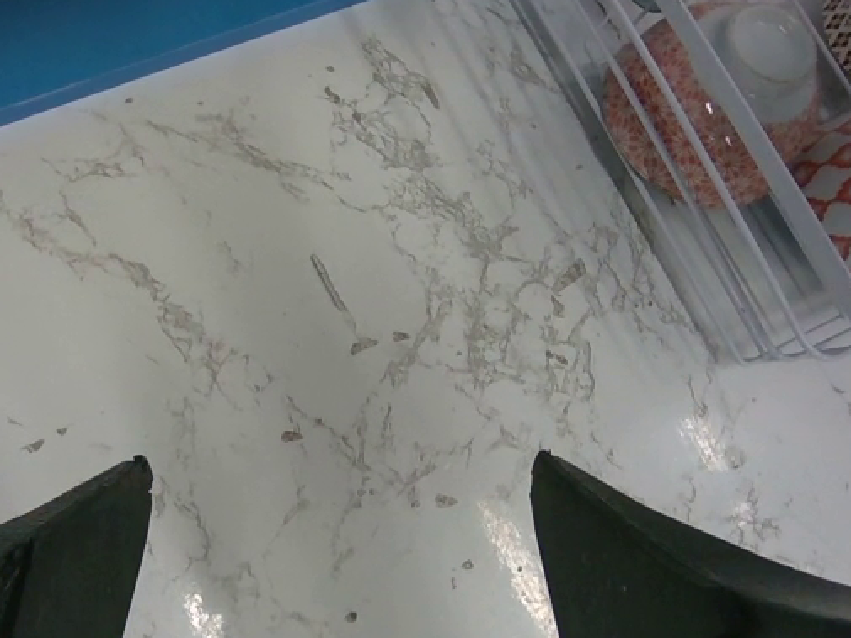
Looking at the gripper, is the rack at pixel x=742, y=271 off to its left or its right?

right

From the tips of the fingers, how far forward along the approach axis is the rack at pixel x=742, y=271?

0.220 m

